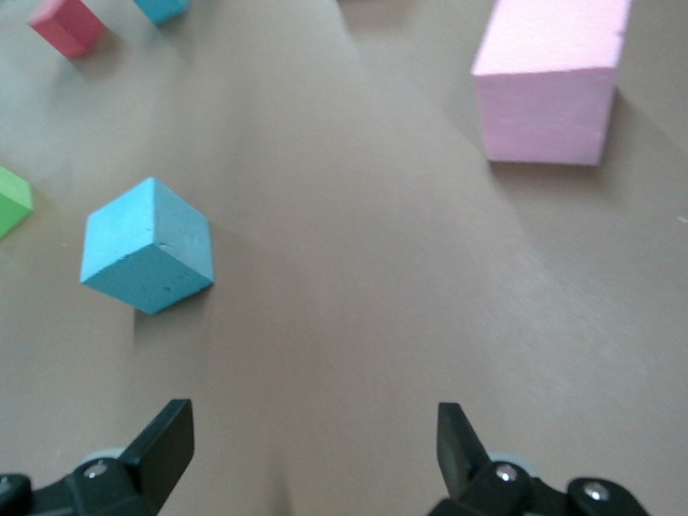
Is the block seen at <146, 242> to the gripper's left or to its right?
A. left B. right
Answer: A. left
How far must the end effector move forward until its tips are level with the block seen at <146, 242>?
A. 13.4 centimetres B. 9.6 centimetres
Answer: B. 9.6 centimetres
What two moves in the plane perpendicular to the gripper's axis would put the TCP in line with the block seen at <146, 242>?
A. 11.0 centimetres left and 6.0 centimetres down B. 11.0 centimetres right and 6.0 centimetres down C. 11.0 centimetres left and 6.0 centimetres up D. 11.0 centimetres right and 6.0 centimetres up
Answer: C. 11.0 centimetres left and 6.0 centimetres up
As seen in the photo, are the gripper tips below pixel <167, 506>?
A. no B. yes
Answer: A. no
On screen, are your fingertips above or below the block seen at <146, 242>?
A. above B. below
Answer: B. below
